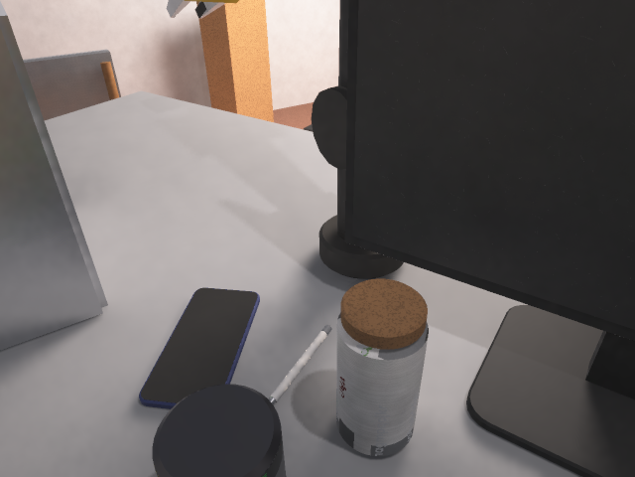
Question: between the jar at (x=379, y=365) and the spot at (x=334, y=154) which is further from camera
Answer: the spot at (x=334, y=154)

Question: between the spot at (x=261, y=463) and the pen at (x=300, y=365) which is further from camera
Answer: the pen at (x=300, y=365)

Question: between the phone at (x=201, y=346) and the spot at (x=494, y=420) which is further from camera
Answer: the phone at (x=201, y=346)

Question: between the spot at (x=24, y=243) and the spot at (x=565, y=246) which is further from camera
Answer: the spot at (x=24, y=243)

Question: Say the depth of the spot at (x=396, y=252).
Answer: 0.461 metres

